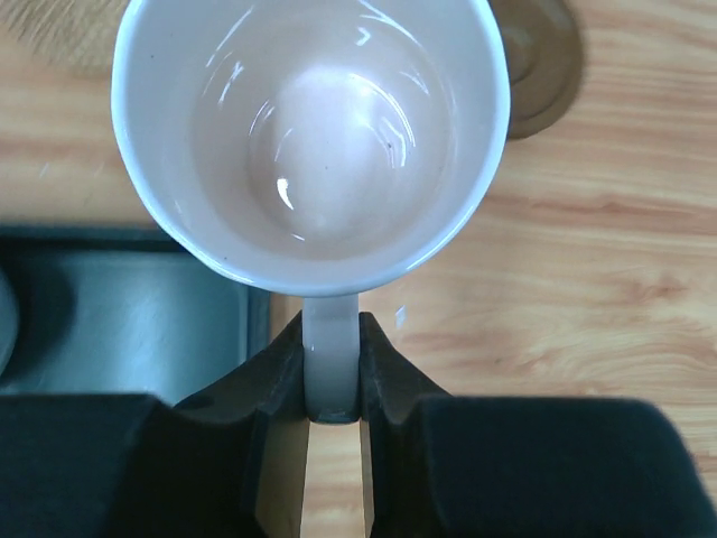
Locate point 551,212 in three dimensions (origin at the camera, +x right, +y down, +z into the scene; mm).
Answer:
(131, -36, 289)

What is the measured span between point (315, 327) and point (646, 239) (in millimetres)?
284

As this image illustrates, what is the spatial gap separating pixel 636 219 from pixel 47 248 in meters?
0.372

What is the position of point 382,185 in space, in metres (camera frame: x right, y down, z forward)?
(0.009, -0.026, 0.139)

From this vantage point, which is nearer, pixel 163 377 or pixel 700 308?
pixel 163 377

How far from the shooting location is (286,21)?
12.4 cm

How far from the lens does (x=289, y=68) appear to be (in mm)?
135

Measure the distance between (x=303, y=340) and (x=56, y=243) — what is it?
19.8 cm

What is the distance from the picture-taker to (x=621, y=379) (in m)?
0.296

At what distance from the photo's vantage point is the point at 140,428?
0.032m

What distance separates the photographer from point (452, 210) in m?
0.102

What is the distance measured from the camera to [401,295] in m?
0.274

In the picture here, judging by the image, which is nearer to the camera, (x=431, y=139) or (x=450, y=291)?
(x=431, y=139)

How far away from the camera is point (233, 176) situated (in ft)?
0.430

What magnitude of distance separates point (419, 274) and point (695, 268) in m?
0.201

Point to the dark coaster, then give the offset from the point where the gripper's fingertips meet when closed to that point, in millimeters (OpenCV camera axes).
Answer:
(543, 67), offset (129, -148, 131)

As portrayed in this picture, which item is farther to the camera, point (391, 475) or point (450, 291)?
point (450, 291)

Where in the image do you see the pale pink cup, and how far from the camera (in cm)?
(314,136), 13.9 cm

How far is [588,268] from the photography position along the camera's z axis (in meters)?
0.293
